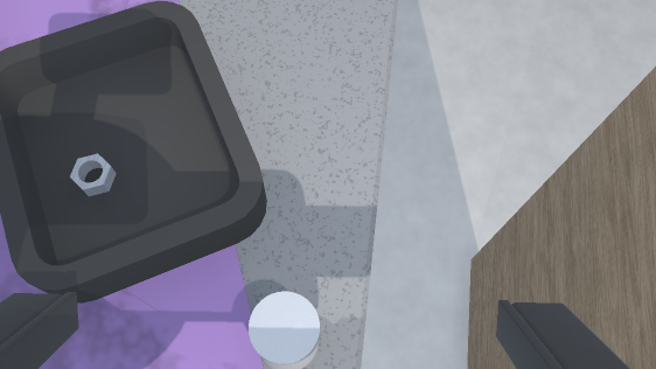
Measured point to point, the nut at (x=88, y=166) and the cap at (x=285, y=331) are 10.0 centimeters apart.
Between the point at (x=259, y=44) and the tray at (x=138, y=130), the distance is 6.2 centimeters.
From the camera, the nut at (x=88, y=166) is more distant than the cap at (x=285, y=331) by 4.2 centimeters.
